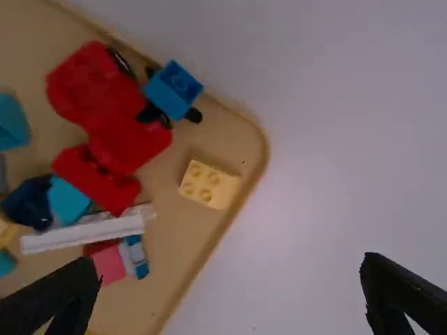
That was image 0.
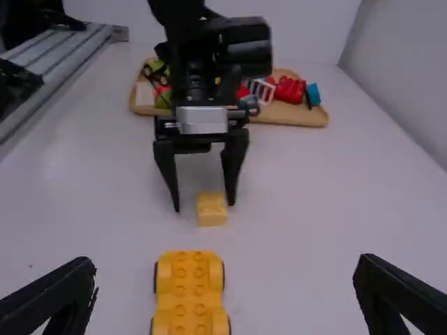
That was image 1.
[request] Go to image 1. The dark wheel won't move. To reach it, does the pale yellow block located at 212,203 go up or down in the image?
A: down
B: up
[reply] A
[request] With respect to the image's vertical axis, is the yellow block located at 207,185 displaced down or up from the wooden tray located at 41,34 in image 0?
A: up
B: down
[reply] B
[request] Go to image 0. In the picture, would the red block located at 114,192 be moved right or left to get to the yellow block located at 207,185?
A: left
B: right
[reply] B
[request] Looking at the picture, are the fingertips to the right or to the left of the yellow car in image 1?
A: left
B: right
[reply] B
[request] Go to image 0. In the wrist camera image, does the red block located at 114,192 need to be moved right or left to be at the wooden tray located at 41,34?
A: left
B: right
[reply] A
